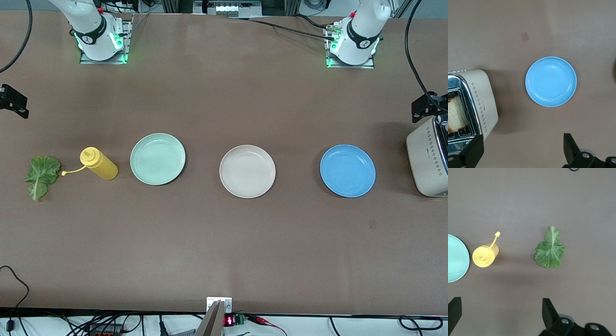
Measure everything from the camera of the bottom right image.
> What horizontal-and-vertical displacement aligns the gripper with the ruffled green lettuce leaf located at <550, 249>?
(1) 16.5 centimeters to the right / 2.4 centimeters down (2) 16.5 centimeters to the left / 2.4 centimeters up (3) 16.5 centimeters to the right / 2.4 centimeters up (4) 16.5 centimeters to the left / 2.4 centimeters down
(3)
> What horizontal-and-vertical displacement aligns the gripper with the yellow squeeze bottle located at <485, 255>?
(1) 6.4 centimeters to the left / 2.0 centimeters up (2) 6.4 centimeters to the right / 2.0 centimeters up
(1)
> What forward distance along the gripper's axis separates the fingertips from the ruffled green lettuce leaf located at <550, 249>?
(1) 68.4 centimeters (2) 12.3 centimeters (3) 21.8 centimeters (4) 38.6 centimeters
(4)
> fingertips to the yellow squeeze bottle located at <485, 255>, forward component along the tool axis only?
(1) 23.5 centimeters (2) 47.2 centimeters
(1)
